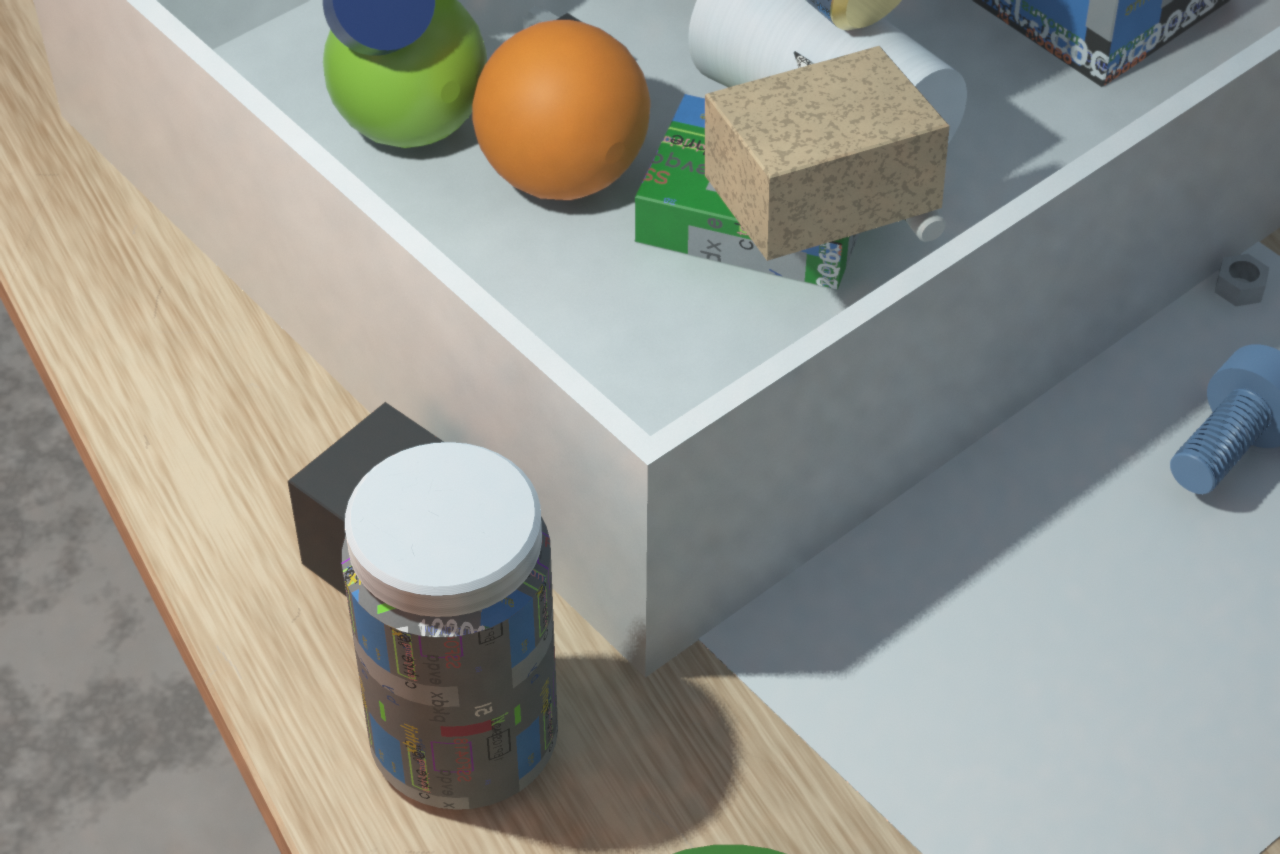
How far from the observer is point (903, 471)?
34.87 inches

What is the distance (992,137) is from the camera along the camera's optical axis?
1028 millimetres

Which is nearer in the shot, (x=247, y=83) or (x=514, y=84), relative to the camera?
(x=247, y=83)

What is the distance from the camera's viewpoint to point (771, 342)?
37.26 inches

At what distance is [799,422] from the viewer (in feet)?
2.639

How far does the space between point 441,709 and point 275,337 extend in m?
0.252

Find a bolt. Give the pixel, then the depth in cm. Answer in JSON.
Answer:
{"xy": [1233, 418], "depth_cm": 88.6}

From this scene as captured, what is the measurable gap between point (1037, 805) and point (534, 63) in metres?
0.363

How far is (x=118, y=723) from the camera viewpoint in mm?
1623

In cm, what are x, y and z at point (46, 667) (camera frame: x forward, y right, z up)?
(165.3, -42.3, -17.1)

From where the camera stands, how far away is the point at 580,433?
77.9 cm

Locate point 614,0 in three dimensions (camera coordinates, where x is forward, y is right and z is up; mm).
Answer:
(1089, -12, 200)

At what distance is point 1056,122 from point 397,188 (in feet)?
0.964

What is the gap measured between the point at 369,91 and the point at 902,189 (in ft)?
0.793

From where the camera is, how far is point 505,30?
3.526 feet

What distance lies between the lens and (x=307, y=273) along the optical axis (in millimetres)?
901

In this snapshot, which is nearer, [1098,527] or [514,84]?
[1098,527]

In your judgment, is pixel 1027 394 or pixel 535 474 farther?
pixel 1027 394

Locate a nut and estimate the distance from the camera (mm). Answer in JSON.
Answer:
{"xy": [1243, 271], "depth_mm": 971}
